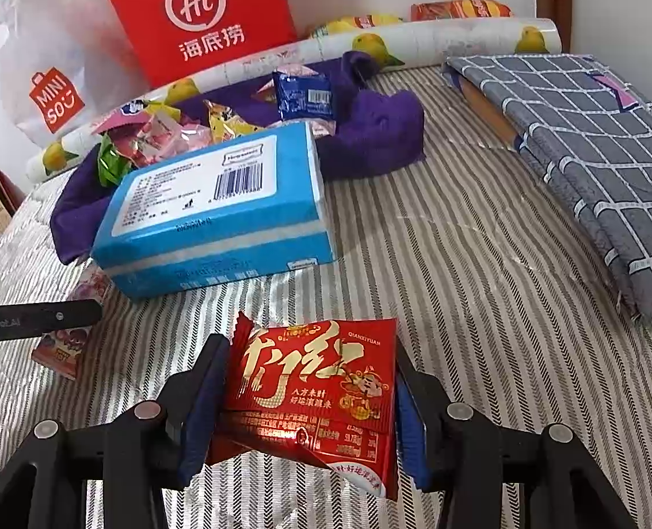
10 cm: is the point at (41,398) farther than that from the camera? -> Yes.
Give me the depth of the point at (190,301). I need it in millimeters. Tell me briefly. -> From where the picture was taken, the point at (190,301) is about 227 mm away.
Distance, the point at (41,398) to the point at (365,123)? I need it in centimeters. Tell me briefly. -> The Euclidean distance from the point at (41,398) to the point at (365,123) measures 33.2 cm.
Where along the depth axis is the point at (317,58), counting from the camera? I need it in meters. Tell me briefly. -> Along the camera's viewing axis, the point at (317,58) is 0.381 m out.
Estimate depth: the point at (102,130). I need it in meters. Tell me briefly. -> Relative to the camera, the point at (102,130) sits at a depth of 0.310 m.
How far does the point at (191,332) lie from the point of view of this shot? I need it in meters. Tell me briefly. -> The camera sees the point at (191,332) at a depth of 0.207 m.
